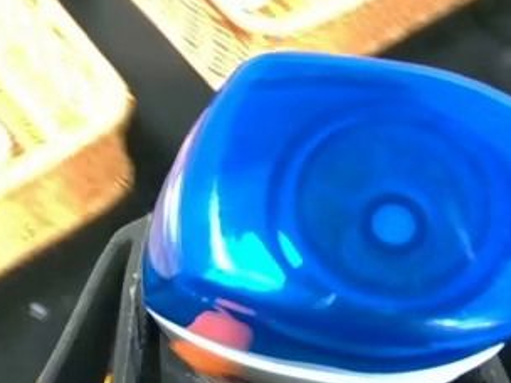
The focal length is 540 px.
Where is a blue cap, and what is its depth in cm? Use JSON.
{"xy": [370, 222], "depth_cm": 6.3}
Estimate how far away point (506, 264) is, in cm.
6.2
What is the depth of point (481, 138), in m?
0.067
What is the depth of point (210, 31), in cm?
33.1
